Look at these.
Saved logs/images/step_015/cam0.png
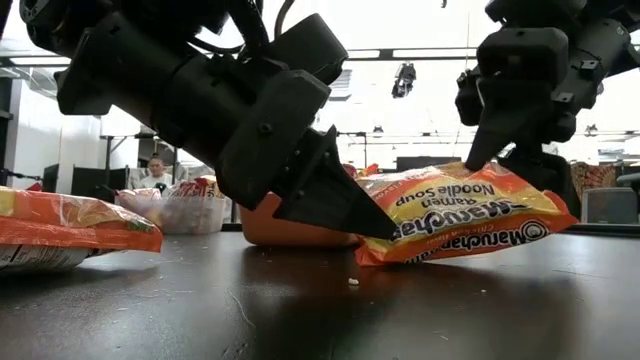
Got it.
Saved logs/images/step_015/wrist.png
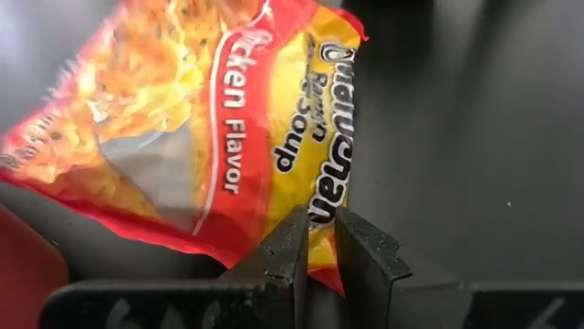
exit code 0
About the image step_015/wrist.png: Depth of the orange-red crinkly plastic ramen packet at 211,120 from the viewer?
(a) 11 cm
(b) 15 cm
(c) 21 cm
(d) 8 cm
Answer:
a
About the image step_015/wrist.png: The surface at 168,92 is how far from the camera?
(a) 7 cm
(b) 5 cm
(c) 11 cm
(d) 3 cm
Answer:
c
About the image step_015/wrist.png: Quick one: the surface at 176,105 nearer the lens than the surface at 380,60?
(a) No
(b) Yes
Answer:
b
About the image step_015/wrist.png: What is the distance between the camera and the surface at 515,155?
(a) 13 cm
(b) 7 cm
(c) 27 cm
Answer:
a
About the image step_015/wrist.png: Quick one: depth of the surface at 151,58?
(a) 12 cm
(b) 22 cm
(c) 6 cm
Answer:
a
